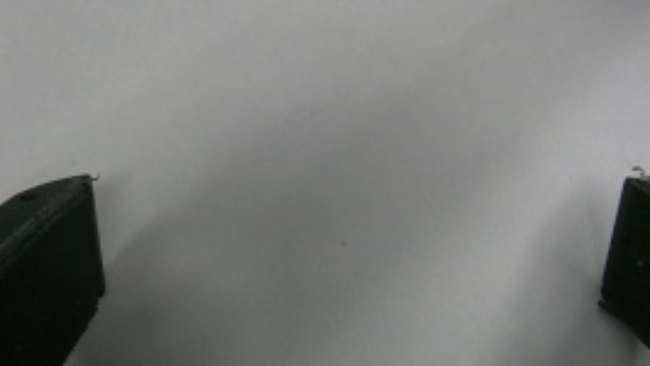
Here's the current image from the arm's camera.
Q1. Is point (470,225) out past 5.5 centimetres from the camera?
A1. Yes

Q2. In this picture, how far from the camera is point (213,40)?
A2. Point (213,40) sits about 12.3 centimetres away.

Q3. What depth would a depth sensor at the camera report for point (548,250)?
A3. 10.6 centimetres, roughly.

Q4. What's the as-the-crow-flies distance from point (321,142) to point (470,225)?
A4. About 3.5 centimetres, straight-line.

Q5. What's the z-distance of point (614,71) from the camera?
A5. Somewhere near 12.3 centimetres.

